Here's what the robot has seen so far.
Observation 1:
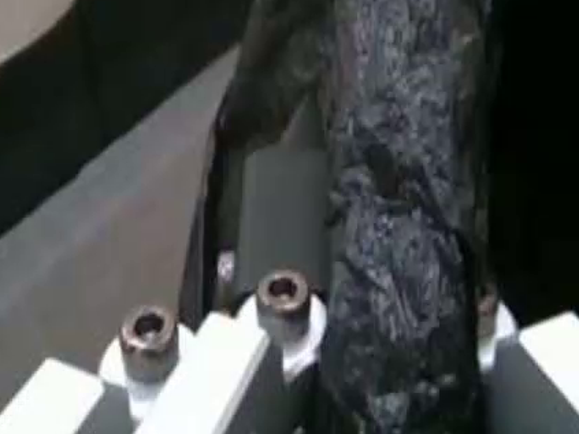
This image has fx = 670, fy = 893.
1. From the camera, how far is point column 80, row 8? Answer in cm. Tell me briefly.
44.6cm from the camera.
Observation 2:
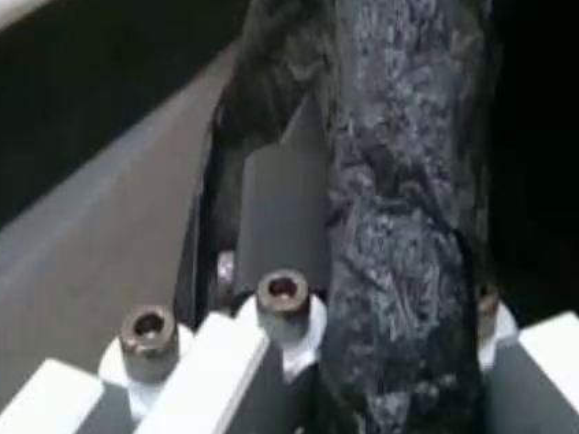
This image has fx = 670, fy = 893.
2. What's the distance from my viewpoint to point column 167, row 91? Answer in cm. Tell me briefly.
I'd say 58.4cm.
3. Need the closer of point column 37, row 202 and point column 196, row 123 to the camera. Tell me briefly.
Closer: point column 37, row 202
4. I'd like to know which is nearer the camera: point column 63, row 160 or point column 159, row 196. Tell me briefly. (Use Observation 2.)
Point column 63, row 160 is nearer.
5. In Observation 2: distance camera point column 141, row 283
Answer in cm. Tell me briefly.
That's 58.3cm.
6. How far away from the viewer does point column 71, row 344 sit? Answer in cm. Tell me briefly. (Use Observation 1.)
46.8cm or so.
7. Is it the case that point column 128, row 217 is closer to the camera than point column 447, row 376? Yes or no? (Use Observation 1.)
No.
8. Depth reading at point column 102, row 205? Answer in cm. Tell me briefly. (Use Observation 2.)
Looks like 51.8cm.
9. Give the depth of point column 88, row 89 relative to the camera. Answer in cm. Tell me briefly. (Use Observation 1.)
About 47.1cm.
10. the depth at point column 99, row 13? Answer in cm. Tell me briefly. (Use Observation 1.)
That's 46.1cm.
